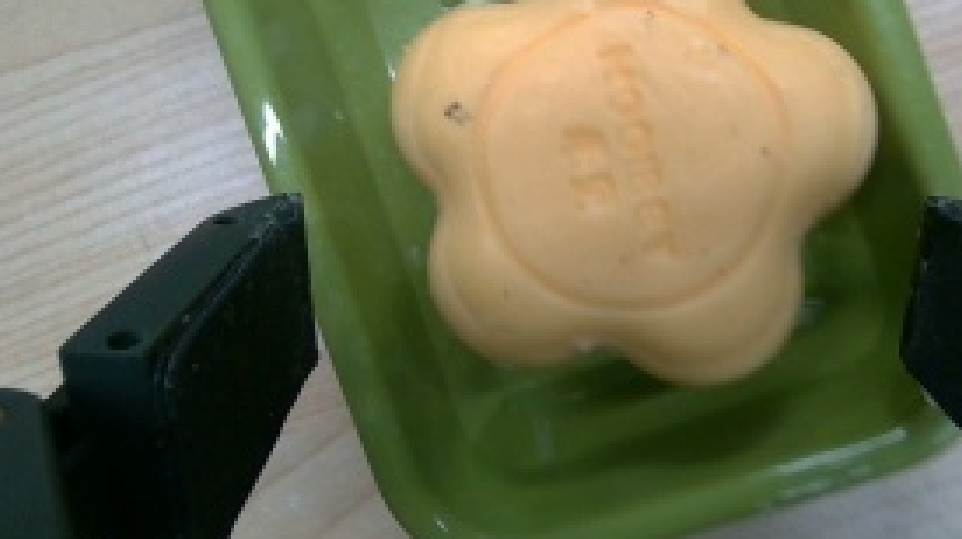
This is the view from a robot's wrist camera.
From where the picture was taken, the orange flower-shaped soap is about 0.094 m away.
In reality, the orange flower-shaped soap is 0.060 m wide.
From the green soap dish @ column 316, row 29 to the orange flower-shaped soap @ column 631, row 148 it is 0.069 m.
